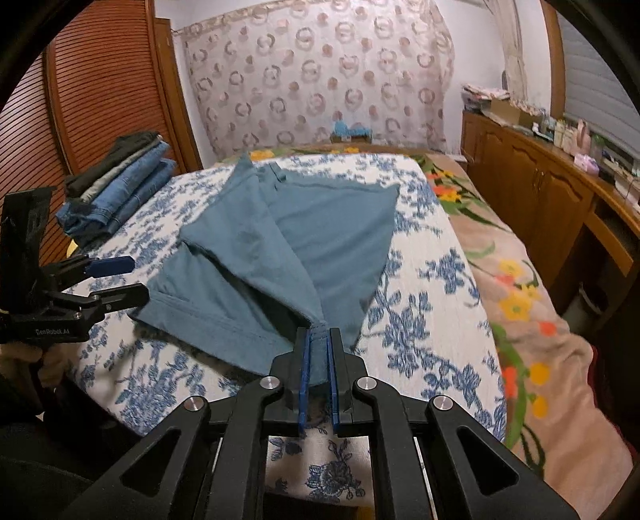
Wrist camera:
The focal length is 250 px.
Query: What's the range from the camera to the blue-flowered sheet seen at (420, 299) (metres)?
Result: about 0.178 m
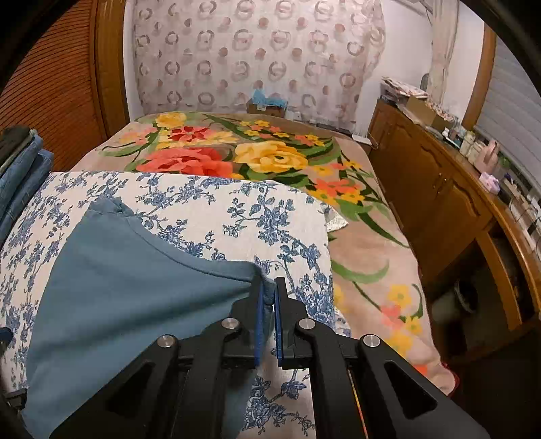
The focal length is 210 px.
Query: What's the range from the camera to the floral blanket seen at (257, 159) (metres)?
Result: about 0.803 m
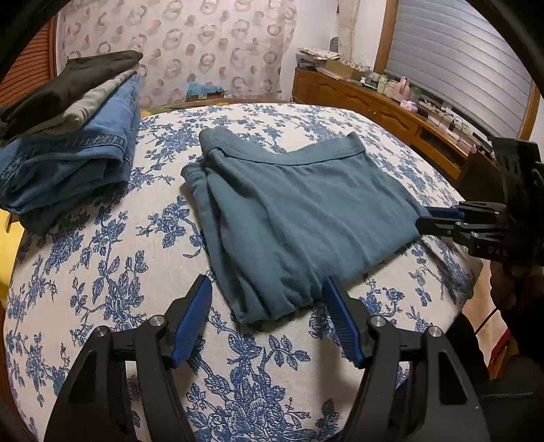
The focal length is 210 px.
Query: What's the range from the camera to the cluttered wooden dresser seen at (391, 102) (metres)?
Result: about 1.086 m
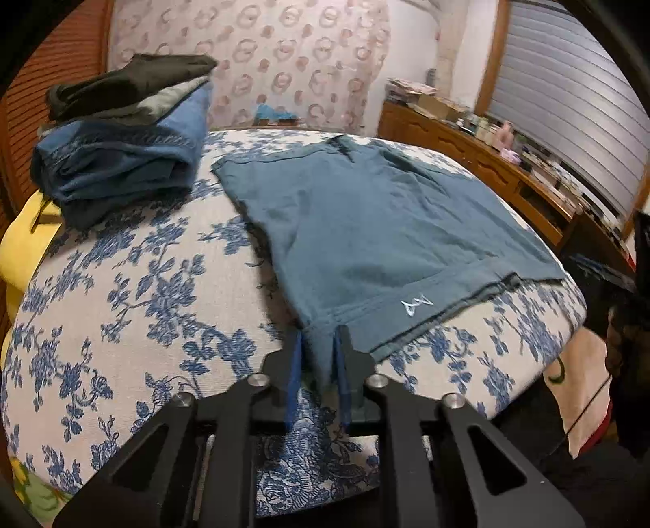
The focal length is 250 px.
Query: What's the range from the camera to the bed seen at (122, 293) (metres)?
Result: about 0.119 m
